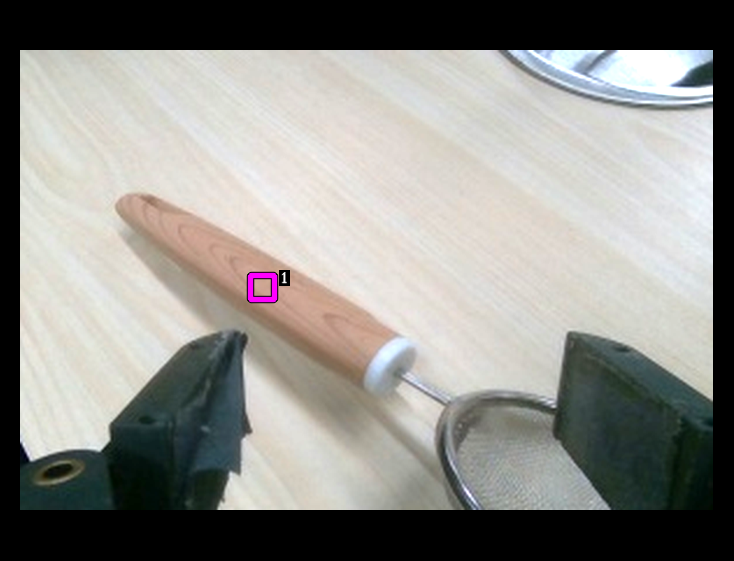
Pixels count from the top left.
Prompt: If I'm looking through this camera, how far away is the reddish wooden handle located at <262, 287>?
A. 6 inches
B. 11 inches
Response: A

